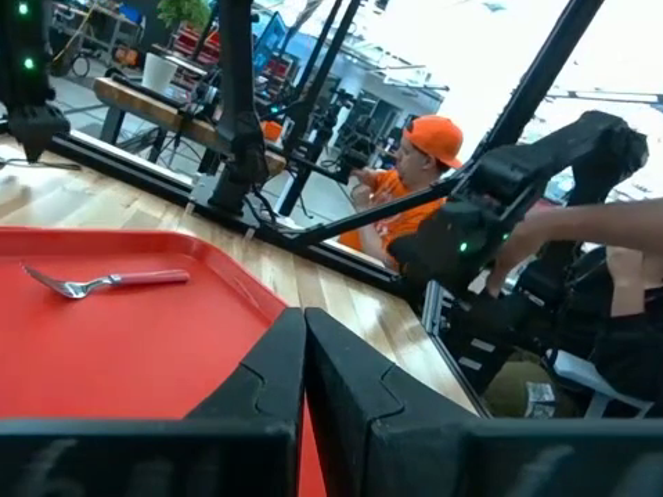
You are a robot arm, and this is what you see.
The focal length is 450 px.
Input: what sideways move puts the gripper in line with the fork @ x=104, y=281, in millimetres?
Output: 170mm to the left
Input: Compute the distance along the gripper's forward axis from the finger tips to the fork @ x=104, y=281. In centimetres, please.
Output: 30.6cm
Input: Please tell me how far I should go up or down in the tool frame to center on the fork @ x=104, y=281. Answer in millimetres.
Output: 122mm down
